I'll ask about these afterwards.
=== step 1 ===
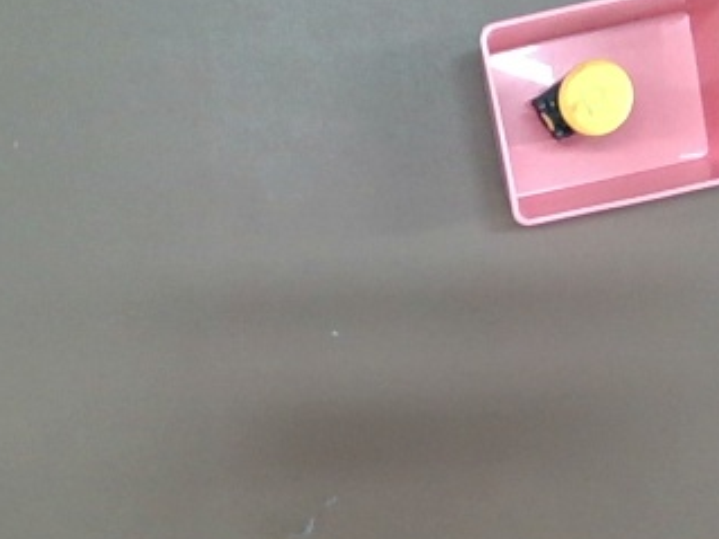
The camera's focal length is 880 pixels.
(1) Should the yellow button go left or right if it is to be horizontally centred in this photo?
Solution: left
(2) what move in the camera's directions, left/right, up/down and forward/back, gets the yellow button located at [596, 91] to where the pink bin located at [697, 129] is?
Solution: 8.3cm to the right, 0.2cm down, 8.2cm forward
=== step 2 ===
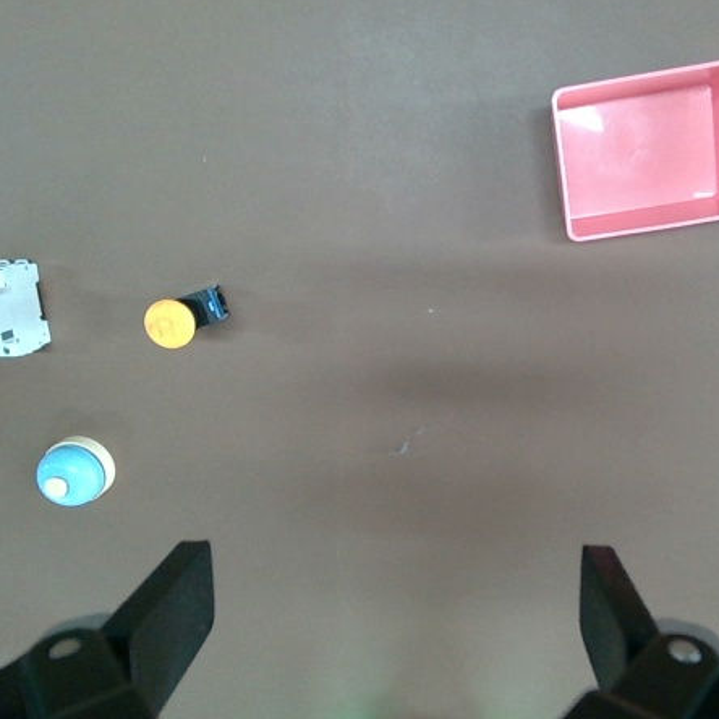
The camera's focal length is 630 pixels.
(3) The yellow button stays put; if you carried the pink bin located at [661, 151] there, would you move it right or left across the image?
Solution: left
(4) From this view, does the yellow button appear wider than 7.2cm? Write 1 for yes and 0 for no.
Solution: 0
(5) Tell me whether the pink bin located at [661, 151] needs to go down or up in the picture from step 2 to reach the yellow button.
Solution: down
